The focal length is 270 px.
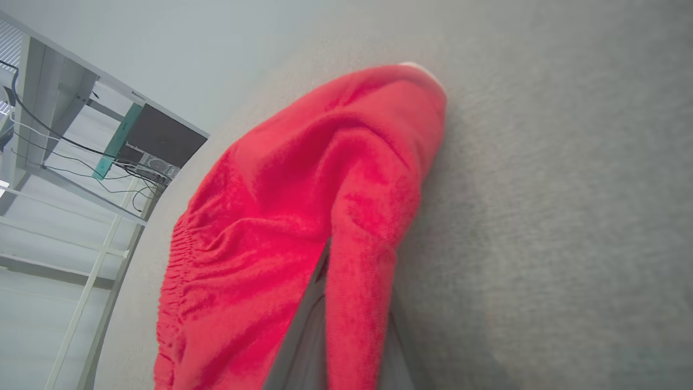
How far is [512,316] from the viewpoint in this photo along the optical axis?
8.5 cm

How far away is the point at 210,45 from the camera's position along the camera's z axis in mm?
604

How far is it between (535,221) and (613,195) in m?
0.022

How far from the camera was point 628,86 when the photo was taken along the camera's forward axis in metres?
0.086

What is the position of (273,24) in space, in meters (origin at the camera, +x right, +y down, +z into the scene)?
(-0.159, -0.370, 0.573)

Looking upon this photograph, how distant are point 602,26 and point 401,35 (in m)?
0.122

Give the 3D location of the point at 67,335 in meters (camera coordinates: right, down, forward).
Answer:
(-1.314, 0.663, 1.186)

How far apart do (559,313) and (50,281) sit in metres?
1.920

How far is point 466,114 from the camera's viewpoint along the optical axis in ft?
0.406

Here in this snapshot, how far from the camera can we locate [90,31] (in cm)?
55.1

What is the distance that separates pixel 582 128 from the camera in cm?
9.1

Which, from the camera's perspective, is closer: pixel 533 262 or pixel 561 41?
pixel 533 262

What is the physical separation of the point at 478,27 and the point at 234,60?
642mm

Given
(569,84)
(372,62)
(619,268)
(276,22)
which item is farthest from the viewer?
(276,22)

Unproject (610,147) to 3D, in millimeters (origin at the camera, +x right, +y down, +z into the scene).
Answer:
(86, -15, 84)

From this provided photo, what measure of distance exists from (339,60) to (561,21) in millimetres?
181

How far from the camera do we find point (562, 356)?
7.4 cm

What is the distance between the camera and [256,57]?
0.633 m

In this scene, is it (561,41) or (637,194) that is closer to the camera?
(637,194)

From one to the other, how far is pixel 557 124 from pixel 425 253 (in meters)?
0.069

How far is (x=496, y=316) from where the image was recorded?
0.288 feet

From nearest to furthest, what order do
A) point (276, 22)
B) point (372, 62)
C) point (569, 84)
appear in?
point (569, 84), point (372, 62), point (276, 22)

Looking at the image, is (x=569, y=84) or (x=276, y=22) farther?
(x=276, y=22)
